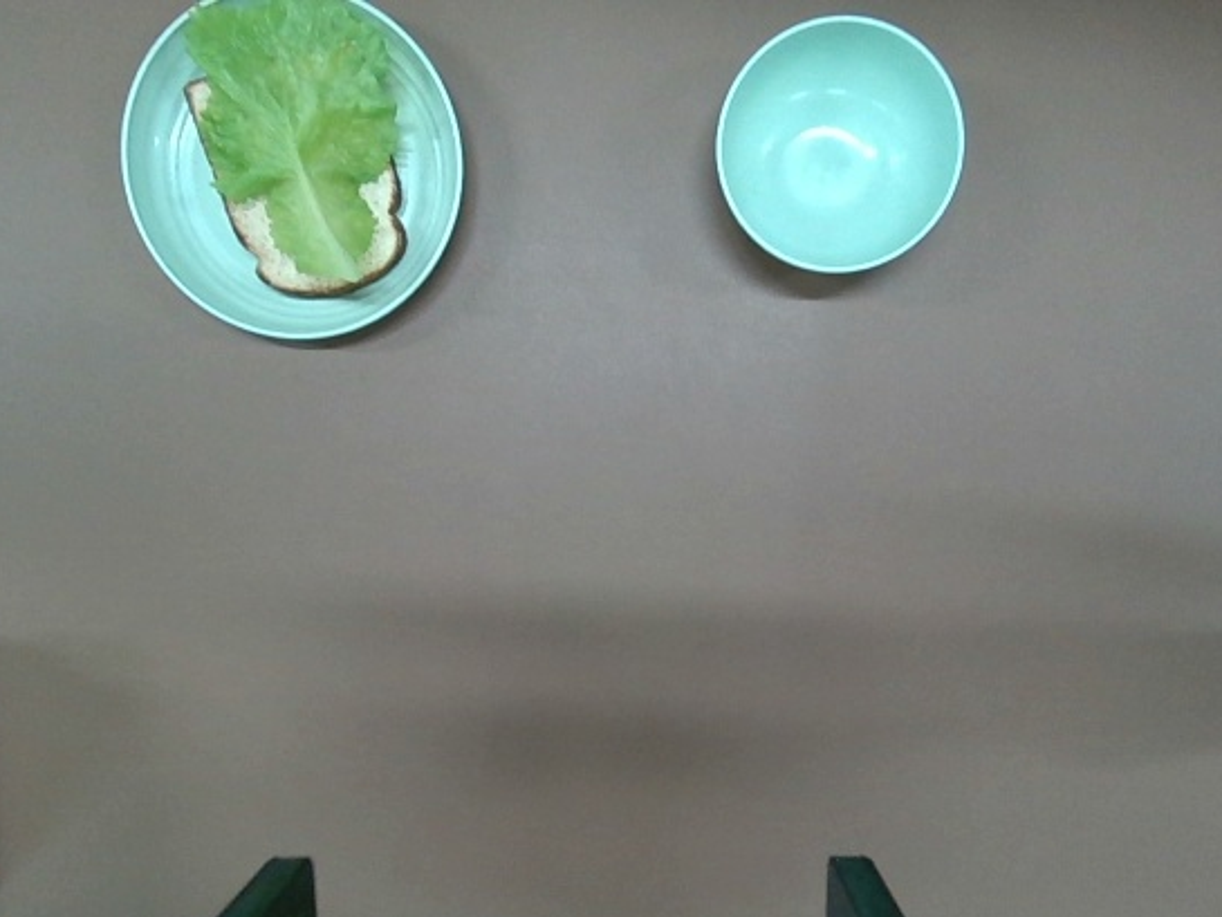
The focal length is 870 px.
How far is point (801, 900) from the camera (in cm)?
59.5
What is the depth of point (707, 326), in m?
0.540
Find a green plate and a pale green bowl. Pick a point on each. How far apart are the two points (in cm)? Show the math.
Green plate: pixel (158, 223), depth ≈ 51.6 cm
Pale green bowl: pixel (841, 142), depth ≈ 51.3 cm
Difference across the image ≈ 41.1 cm
Depth difference = 51.6 - 51.3 = 0.3 cm
Total distance = √(difference across the image² + depth difference²) = √(41.1² + 0.3²) = 41.1 cm
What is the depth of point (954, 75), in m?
0.517
